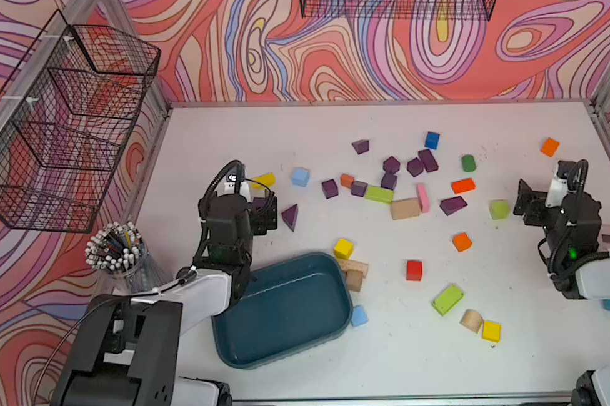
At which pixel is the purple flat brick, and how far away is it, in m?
(449, 205), 1.018 m
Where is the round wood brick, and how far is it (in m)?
(472, 318), 0.861 m
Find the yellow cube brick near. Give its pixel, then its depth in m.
(492, 331), 0.850 m
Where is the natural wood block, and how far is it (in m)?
(401, 209), 1.016 m
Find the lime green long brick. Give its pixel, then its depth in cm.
(385, 195), 104.4 cm
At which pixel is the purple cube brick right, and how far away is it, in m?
(429, 162), 1.096 m
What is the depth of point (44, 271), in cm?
81.4
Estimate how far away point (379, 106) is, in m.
1.25
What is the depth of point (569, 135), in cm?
115.4
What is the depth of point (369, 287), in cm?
91.6
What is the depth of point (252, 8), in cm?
105.2
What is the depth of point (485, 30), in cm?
110.8
